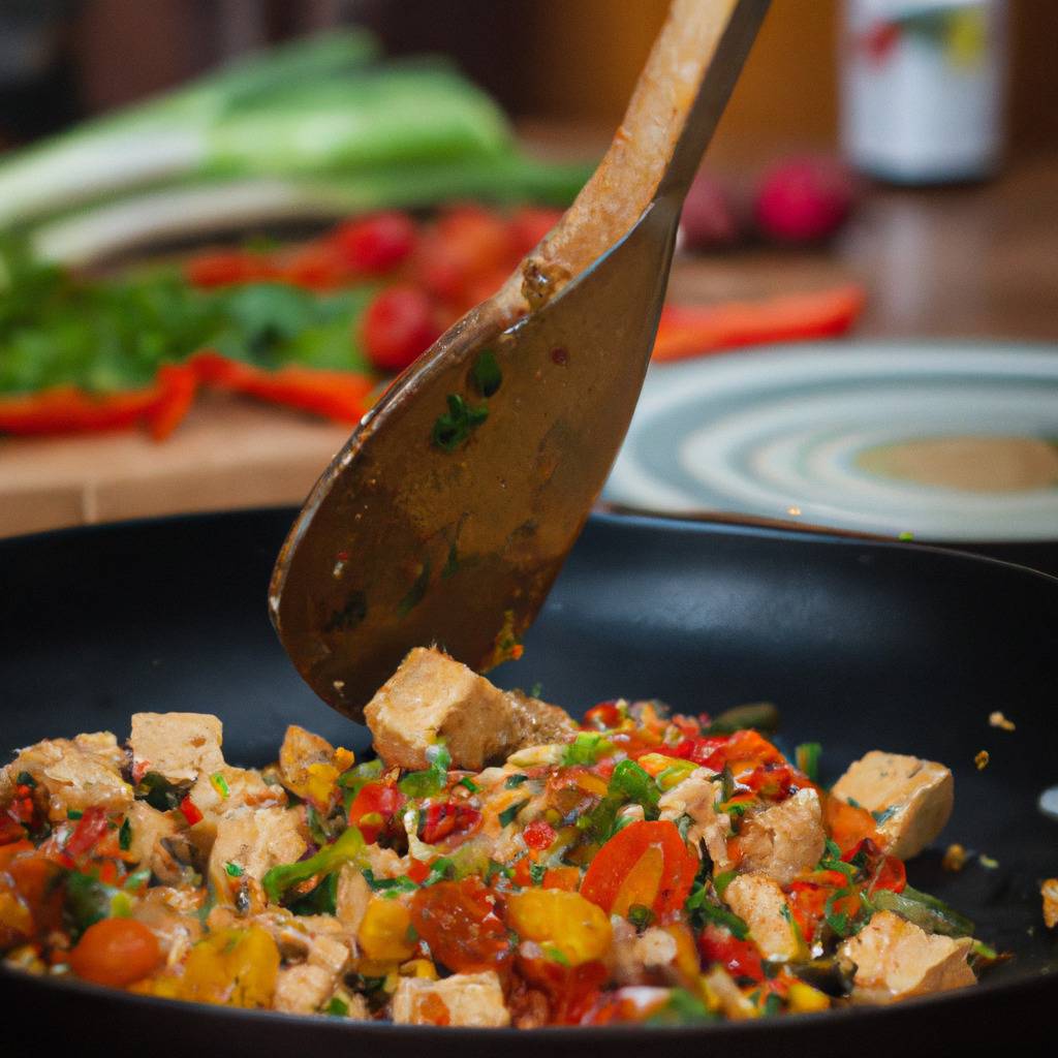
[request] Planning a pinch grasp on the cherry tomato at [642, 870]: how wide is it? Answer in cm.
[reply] 1.9 cm
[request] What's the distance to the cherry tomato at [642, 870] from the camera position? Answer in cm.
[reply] 39.2 cm
